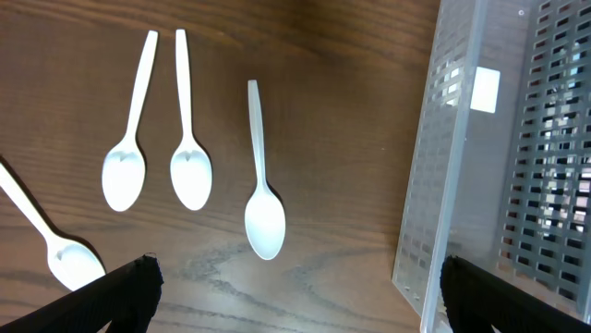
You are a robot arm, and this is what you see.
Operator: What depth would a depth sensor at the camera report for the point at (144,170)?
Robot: It's about 277mm away.
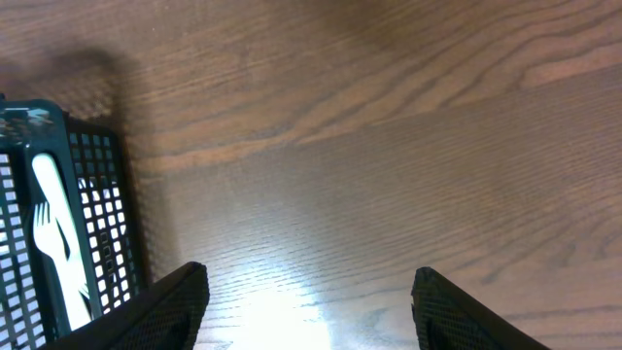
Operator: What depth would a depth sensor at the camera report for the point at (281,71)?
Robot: It's about 308mm away.
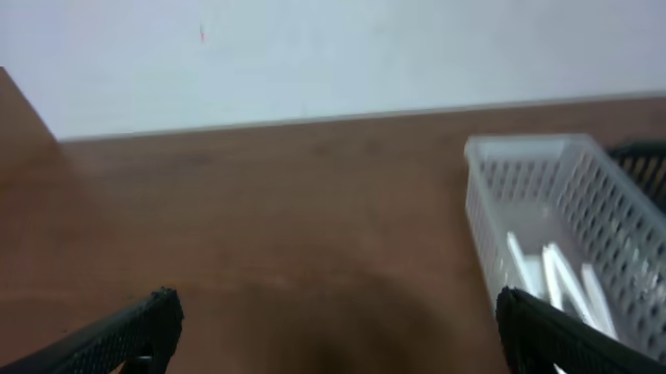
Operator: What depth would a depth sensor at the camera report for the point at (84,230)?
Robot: It's about 444mm away.
